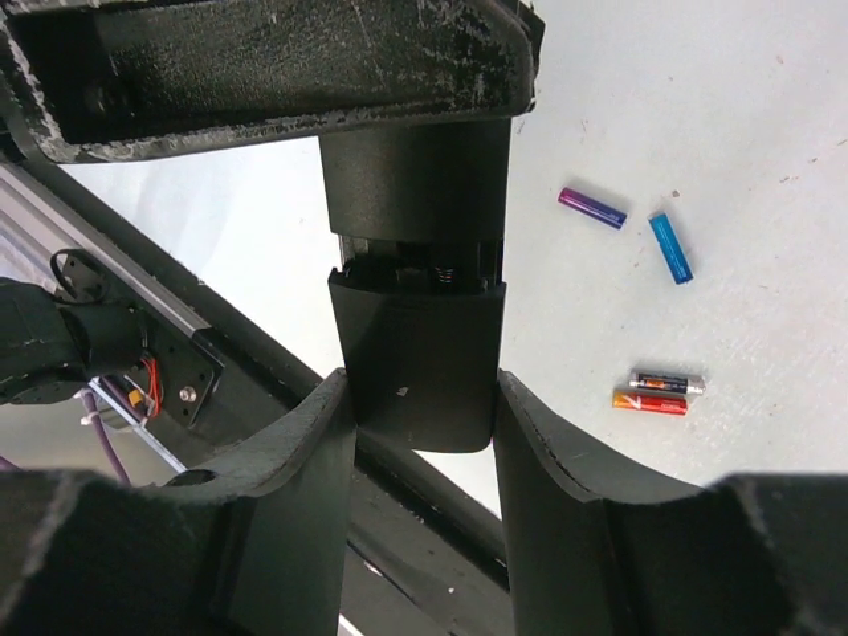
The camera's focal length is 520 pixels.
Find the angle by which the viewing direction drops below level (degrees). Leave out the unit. 68
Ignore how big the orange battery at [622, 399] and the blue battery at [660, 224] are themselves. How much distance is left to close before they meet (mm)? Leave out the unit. 69
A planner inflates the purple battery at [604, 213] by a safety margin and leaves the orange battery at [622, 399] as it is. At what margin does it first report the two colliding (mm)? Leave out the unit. 102
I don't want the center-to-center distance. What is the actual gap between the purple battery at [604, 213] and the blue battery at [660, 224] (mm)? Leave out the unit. 14
